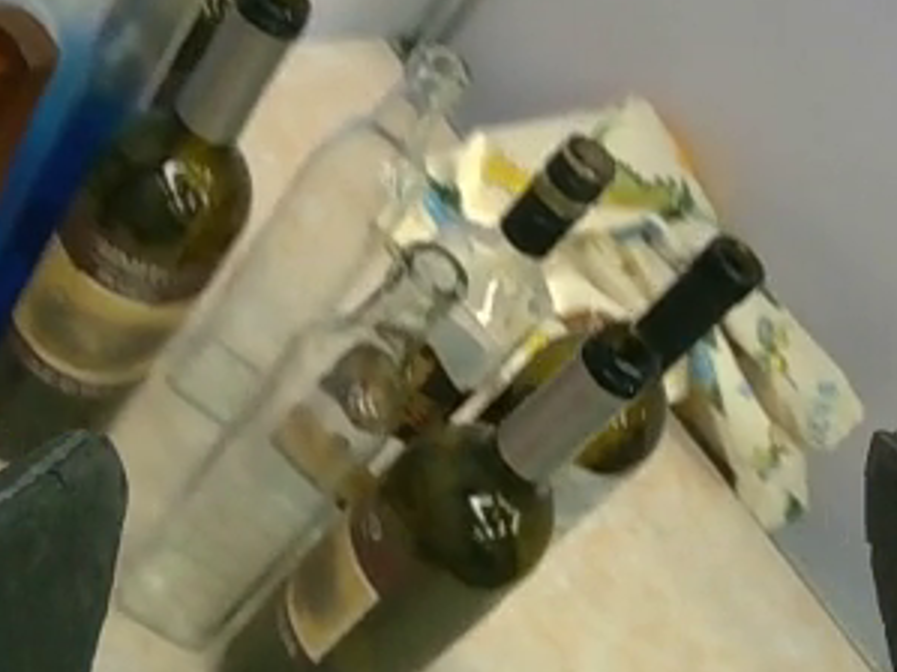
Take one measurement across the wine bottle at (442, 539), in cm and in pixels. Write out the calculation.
Actual size ≈ 7.0 cm
Edges: (379, 476), (502, 599)
Size in pixels = √((502 - 379)² + (599 - 476)²) = 174 px
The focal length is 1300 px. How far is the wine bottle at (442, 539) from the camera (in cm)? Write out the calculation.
Distance = focal length × actual size / size in pixels = 1300 × 7.0 / 174 = 52.3 cm
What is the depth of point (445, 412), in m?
0.63
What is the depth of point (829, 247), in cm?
95.7
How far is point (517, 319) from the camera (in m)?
0.61
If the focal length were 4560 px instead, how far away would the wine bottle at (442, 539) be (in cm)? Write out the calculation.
Distance = focal length × actual size / size in pixels = 4560 × 7.0 / 174 = 183.4 cm
